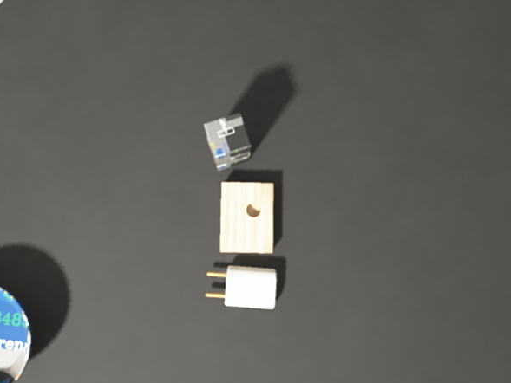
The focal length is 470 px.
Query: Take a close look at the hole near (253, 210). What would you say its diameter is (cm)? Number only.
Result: 1.4
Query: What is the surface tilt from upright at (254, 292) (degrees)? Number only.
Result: 90
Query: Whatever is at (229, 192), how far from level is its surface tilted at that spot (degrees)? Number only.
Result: 0
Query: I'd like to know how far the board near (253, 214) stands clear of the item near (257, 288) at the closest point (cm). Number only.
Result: 1.3
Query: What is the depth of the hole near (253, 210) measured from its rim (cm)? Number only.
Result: 0.9
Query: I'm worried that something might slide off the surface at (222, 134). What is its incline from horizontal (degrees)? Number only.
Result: 0
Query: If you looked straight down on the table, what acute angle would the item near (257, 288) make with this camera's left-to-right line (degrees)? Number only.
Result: 4
